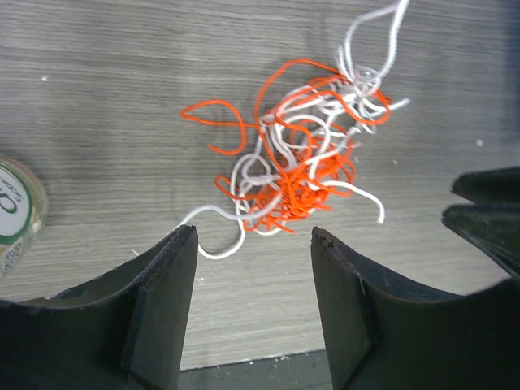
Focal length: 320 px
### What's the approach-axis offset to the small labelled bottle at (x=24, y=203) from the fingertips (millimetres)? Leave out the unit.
14

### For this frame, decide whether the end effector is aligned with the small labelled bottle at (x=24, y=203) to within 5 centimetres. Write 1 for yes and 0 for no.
0

